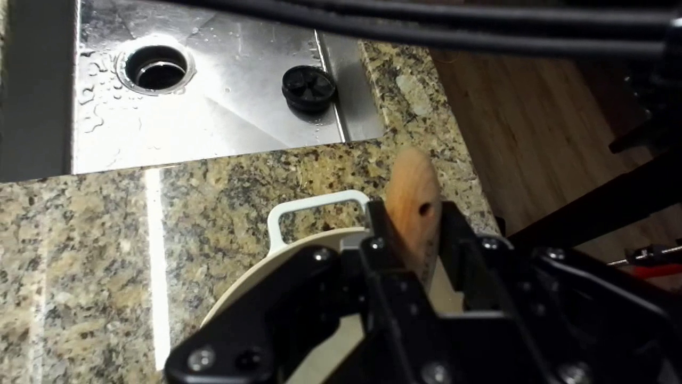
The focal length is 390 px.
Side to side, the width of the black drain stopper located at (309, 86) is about 3 inches.
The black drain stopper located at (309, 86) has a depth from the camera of 24 inches.
